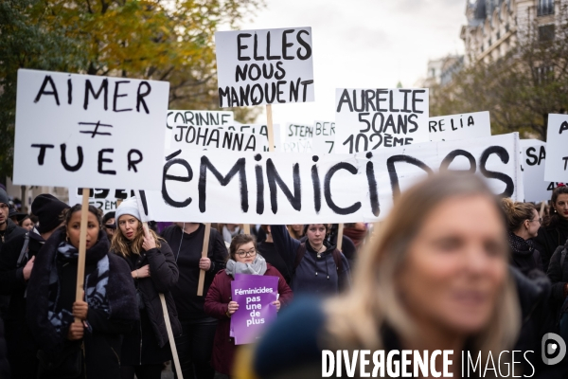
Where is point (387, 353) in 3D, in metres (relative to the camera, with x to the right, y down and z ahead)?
(0.24, 0.37, 1.51)

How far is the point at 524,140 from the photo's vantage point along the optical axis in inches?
397

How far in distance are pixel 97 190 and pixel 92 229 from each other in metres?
5.00

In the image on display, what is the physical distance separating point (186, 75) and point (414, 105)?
15680 mm

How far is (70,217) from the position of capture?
459 centimetres

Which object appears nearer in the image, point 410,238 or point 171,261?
point 410,238

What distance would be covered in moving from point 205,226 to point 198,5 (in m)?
12.5

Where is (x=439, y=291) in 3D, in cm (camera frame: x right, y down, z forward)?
(34, 22, 143)

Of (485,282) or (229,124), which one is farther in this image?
(229,124)

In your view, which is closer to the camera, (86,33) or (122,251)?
(122,251)

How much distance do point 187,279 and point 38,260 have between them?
7.73 feet

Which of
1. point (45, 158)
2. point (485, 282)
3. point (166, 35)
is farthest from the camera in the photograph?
point (166, 35)

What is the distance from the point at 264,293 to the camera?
5859 mm

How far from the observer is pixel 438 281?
1.43 meters

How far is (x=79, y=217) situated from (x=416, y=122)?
17.2 ft

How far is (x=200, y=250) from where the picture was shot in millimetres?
6727

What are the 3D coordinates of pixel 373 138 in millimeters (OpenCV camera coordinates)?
(1151, -651, 8508)

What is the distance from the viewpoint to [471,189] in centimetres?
151

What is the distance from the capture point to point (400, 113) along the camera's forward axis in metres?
8.62

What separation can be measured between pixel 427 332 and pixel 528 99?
26.0 meters

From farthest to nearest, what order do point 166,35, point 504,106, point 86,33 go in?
1. point 504,106
2. point 166,35
3. point 86,33

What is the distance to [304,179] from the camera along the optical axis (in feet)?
20.5

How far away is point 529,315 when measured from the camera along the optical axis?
184 cm
